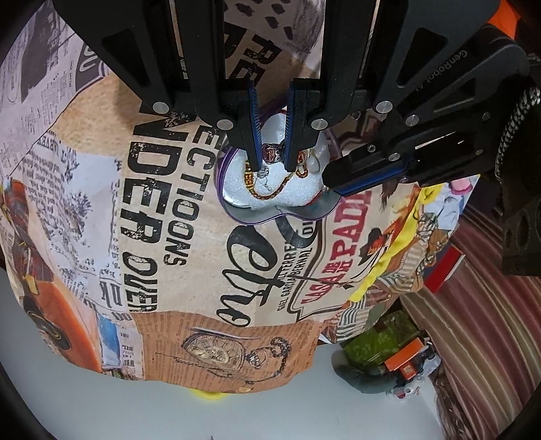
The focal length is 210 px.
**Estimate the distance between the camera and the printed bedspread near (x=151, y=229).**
Approximately 15.9 cm.

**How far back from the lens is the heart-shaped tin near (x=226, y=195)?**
Approximately 14.4 cm.

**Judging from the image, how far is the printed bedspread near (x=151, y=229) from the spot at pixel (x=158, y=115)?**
Approximately 9.8 cm.

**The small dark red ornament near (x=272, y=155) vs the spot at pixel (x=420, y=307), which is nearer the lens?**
The small dark red ornament near (x=272, y=155).

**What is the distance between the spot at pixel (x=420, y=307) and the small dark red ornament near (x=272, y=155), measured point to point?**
Approximately 179.8 cm.

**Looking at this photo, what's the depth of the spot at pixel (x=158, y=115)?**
Approximately 10.8 cm.

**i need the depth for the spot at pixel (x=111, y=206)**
Approximately 13.9 cm.

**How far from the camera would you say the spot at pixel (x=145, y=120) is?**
Approximately 10.5 cm.

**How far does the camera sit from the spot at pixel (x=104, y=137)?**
Approximately 9.6 cm.

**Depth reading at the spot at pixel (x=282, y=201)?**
Approximately 17.1 cm.

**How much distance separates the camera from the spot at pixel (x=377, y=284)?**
Approximately 76.6 cm.

